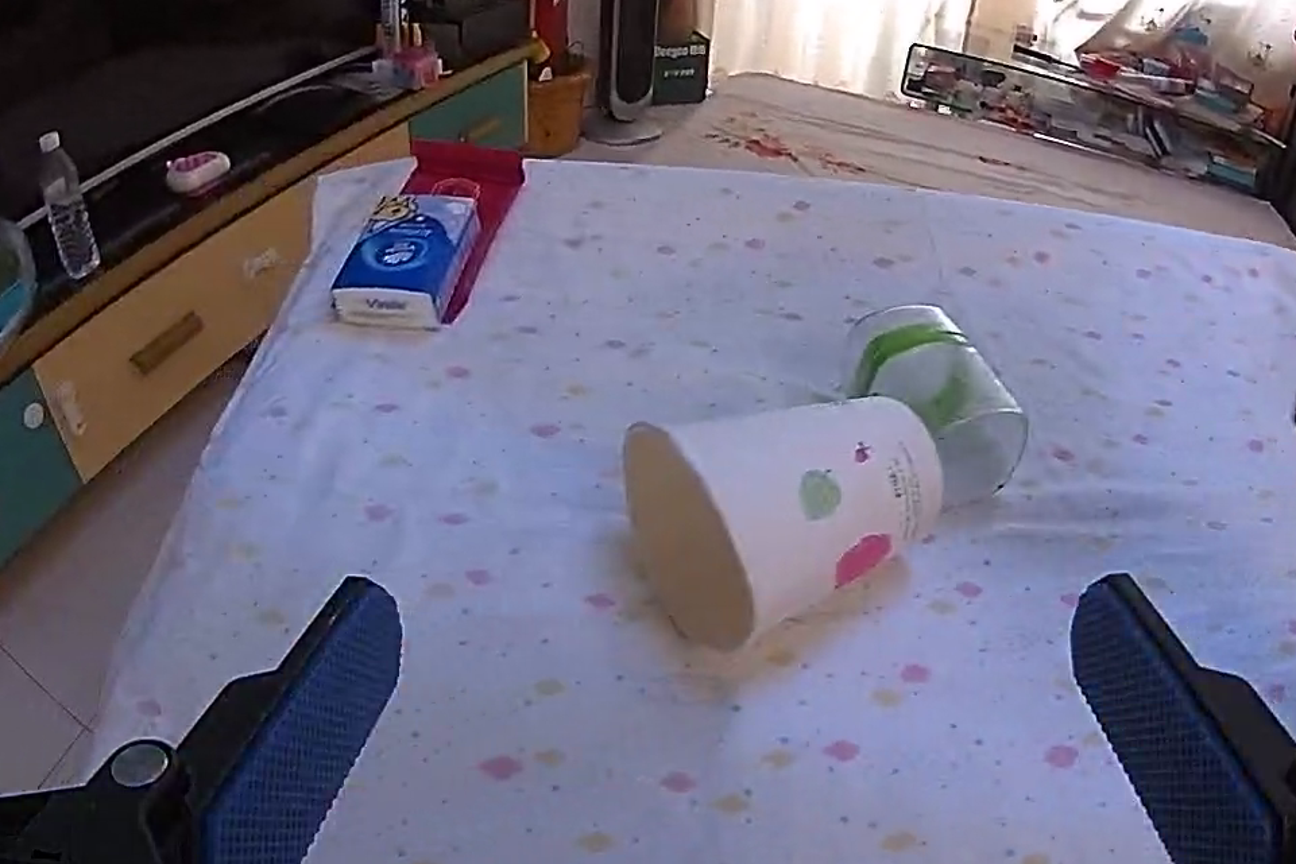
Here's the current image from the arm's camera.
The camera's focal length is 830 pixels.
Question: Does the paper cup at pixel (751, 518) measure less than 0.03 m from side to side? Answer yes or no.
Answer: No.

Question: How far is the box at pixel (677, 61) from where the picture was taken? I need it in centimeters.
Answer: Around 261.8 cm.

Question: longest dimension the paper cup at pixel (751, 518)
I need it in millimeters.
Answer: Around 98 mm.

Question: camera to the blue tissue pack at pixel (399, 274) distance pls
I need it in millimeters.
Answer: Around 358 mm.

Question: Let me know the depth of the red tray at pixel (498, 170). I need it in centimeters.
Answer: Around 44.5 cm.

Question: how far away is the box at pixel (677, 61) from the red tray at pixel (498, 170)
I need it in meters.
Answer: Around 2.349 m.

